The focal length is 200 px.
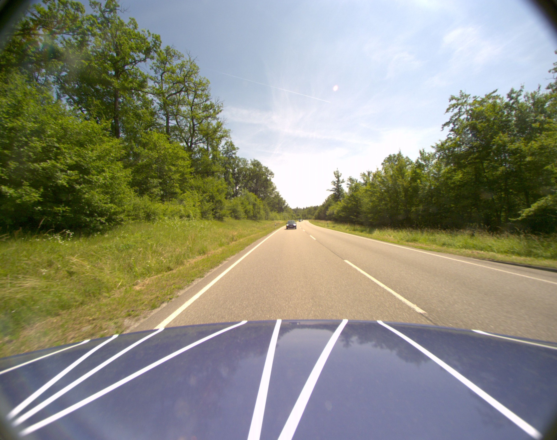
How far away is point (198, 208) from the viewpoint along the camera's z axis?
2323 centimetres

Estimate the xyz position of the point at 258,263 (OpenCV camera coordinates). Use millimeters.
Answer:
(-830, 1609, 7705)

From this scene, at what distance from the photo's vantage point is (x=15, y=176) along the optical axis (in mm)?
6460

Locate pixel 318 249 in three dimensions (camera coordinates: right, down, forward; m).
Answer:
(2.10, 1.50, 10.55)

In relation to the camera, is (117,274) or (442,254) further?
(442,254)

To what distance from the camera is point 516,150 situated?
1309 cm

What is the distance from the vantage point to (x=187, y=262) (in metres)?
8.38

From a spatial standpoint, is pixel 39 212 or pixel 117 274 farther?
pixel 39 212

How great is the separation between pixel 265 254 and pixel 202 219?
15.8 m

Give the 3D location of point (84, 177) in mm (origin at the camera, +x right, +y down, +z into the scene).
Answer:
(-7961, -1836, 7967)

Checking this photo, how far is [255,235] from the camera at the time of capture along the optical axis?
22180 millimetres

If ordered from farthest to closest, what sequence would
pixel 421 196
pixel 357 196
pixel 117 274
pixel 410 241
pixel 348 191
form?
1. pixel 348 191
2. pixel 357 196
3. pixel 421 196
4. pixel 410 241
5. pixel 117 274

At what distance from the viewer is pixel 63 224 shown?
7.55 m

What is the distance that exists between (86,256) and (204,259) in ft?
13.2

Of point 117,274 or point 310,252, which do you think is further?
point 310,252

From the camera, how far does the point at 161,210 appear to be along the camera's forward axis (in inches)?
585

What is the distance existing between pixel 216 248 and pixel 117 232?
4.89m

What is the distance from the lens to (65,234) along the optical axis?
806cm

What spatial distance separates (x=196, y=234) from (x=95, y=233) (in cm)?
632

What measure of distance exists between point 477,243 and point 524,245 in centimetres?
155

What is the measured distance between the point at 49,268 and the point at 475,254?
14893mm

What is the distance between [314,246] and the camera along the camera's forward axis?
11.8 metres

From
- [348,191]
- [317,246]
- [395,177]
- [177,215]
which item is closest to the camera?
[317,246]
